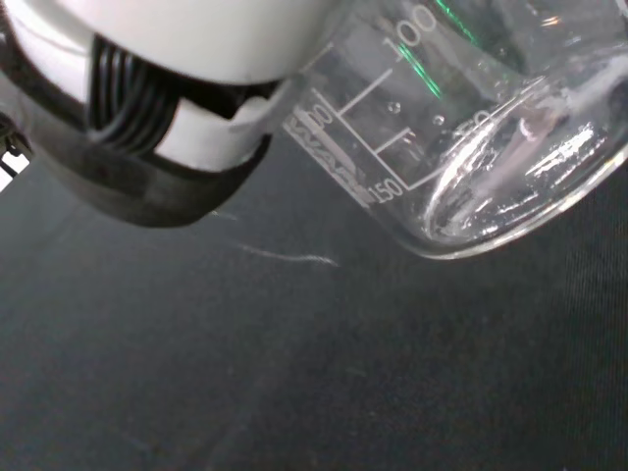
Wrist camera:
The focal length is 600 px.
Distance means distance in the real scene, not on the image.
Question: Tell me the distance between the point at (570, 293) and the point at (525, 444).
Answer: 1.6 inches.

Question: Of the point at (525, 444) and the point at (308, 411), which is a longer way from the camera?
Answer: The point at (308, 411).

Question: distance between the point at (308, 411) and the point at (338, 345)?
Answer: 0.9 inches.

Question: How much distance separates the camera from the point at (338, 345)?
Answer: 7.1 inches.

